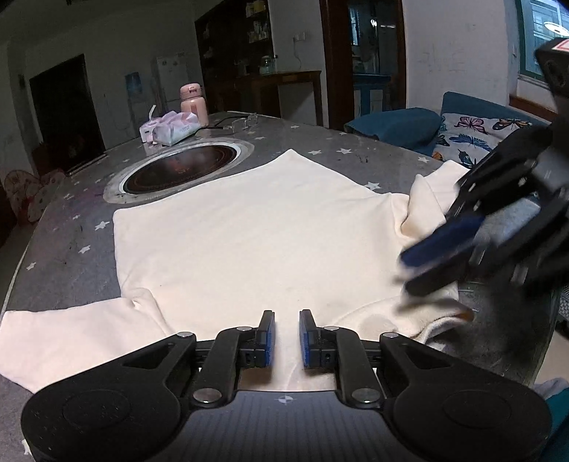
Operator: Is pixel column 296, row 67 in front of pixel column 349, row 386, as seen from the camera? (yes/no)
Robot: No.
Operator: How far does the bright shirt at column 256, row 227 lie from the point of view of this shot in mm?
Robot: About 263mm.
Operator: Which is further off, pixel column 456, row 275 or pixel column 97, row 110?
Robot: Pixel column 97, row 110.
